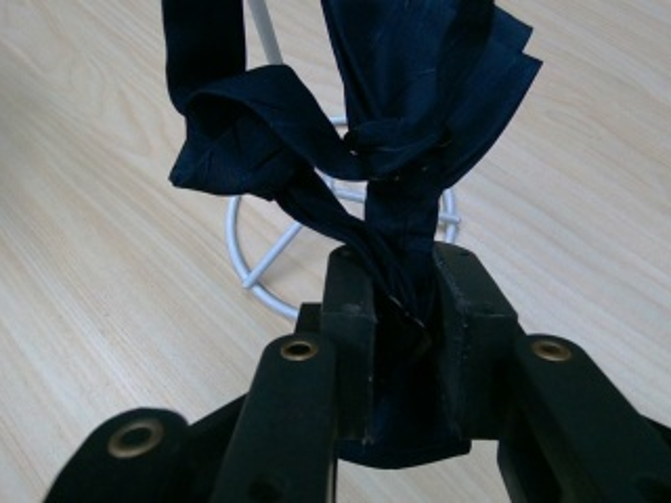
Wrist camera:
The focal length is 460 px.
[request] Locate the dark blue cloth and estimate the distance from the camera (centimeters). Answer 'absent' if you can't see it.
[reply] column 376, row 135, 8.7 cm
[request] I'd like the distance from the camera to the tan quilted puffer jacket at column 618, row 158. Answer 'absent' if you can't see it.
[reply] absent
